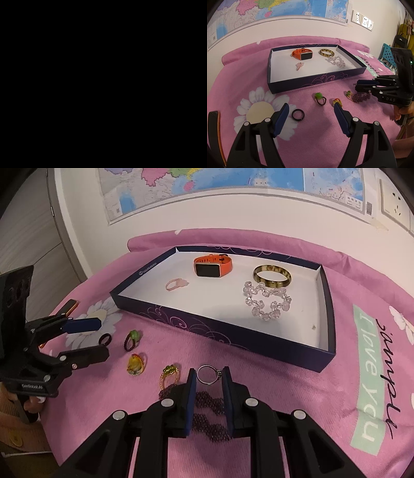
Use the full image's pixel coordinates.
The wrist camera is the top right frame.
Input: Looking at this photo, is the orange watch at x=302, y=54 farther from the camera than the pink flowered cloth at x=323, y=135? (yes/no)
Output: Yes.
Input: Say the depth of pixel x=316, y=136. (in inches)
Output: 4.2
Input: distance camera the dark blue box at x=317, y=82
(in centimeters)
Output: 18.0
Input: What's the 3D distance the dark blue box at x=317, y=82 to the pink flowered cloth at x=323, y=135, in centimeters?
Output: 11.3
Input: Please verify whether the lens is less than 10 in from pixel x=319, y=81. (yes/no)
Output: Yes.
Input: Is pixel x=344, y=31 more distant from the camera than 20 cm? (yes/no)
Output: Yes.
